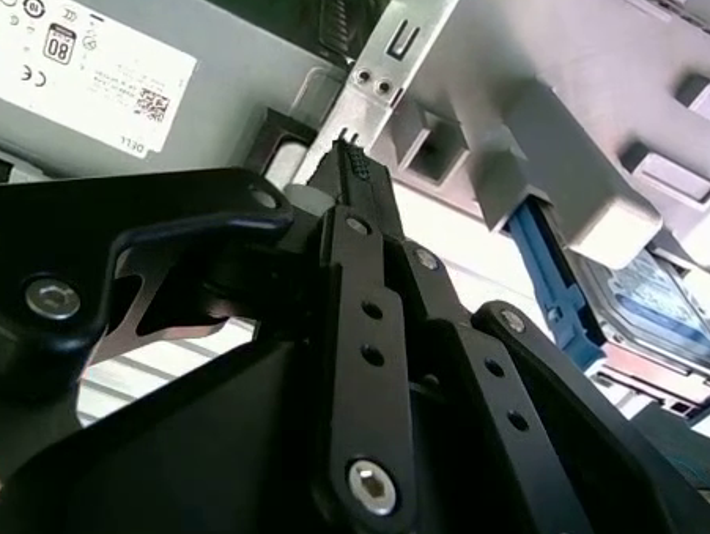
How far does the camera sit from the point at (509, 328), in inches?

4.7 in

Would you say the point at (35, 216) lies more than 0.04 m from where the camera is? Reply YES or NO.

YES

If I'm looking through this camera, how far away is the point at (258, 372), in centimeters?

8.5 cm

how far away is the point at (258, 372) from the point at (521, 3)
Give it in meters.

0.311 m

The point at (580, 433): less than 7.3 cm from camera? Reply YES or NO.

NO

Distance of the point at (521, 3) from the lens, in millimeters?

334 mm

